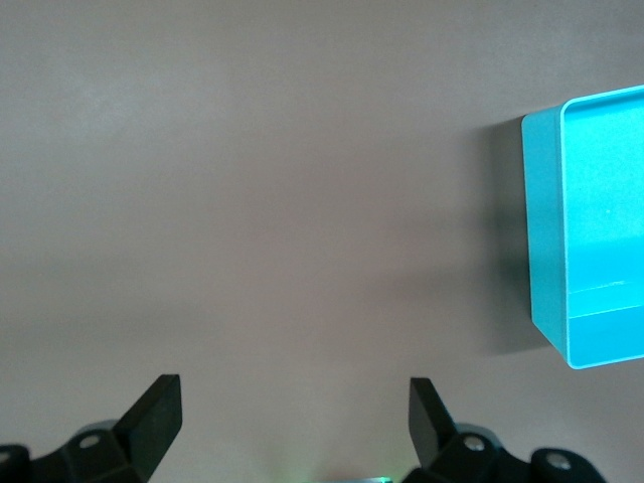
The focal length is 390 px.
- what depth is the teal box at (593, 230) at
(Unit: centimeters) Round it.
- 53 centimetres or so.
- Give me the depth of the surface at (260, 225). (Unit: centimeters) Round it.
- Somewhere near 51 centimetres.
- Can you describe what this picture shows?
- A bright blue, open container sits at the right edge of a plain grey surface, with two black gripper fingers reaching in from the bottom.
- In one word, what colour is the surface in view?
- Grey
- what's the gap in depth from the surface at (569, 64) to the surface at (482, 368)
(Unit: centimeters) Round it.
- Estimated 11 centimetres.
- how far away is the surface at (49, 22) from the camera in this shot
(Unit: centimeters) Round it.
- Maybe 45 centimetres.
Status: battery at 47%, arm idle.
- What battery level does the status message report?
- The battery is at 47%.
